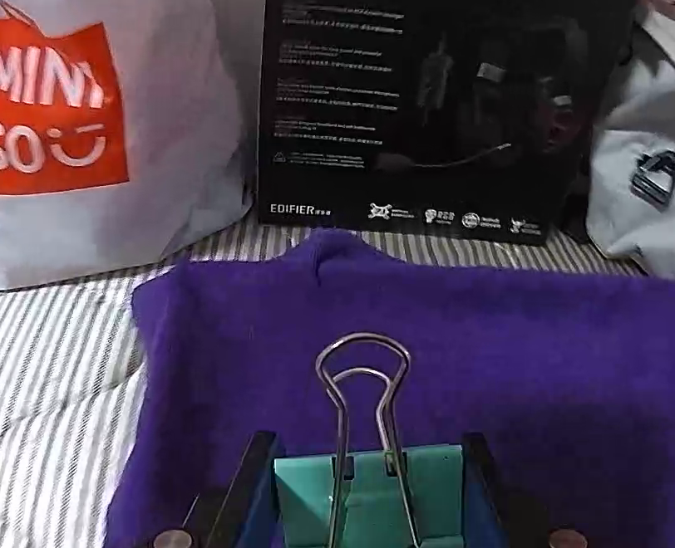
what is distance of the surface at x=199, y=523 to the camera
approximately 8 cm
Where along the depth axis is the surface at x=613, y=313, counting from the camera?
approximately 28 cm
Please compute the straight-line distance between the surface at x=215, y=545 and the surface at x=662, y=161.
approximately 34 cm
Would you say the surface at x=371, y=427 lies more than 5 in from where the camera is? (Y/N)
Y
